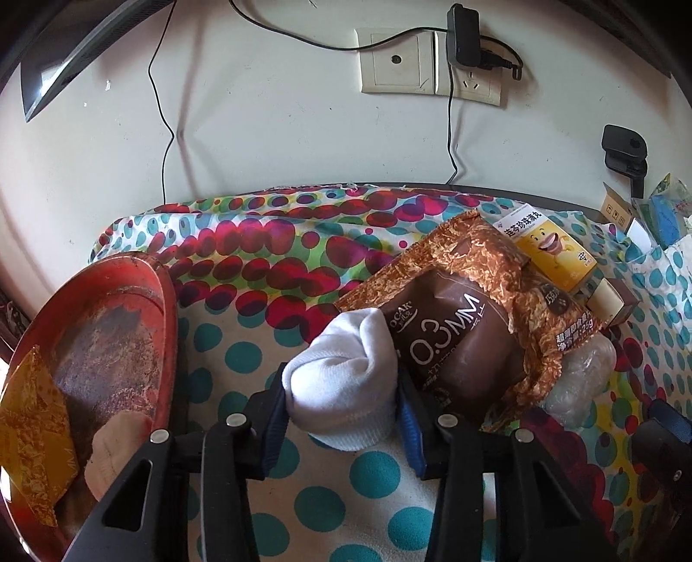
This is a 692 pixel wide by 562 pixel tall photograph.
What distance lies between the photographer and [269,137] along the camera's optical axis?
27.9 cm

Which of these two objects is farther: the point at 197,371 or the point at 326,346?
the point at 197,371

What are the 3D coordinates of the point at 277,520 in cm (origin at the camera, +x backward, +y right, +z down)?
(-9.2, -3.1, 10.7)

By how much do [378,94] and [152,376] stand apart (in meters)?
0.347

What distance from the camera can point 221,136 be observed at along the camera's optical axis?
0.900 ft

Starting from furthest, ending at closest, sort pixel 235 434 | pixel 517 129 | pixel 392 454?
pixel 517 129, pixel 392 454, pixel 235 434

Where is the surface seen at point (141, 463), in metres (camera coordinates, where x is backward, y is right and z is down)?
(-0.047, -0.055, 0.046)

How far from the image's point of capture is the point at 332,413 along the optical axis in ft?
0.281

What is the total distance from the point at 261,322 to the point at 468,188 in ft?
0.979

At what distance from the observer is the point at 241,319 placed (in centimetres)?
17.9

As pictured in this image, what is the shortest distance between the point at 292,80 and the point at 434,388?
32.6cm

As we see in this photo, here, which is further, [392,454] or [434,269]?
[434,269]

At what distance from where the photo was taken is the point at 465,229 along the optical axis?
146 millimetres

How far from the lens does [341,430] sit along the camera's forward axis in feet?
0.295

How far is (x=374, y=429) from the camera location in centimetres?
9.4

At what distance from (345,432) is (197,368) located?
115mm

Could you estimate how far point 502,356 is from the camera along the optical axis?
9.3 centimetres

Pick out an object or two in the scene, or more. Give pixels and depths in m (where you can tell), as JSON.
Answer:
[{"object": "rolled white sock", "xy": [346, 381], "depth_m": 0.086}, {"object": "red tray", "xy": [167, 311], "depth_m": 0.136}, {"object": "brown snack bag", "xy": [463, 337], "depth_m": 0.113}, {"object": "gold packet", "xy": [35, 437]}]
